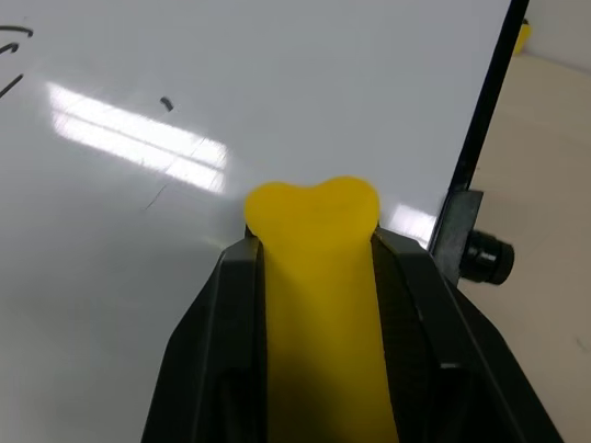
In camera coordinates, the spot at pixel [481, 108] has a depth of 12.5 centimetres.
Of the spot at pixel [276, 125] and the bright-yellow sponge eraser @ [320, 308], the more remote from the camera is the spot at pixel [276, 125].
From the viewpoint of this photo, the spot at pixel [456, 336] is 6.7 centimetres away.
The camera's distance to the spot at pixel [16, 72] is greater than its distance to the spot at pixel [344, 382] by 4.1 centimetres.
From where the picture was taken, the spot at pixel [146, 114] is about 12.7 centimetres away.
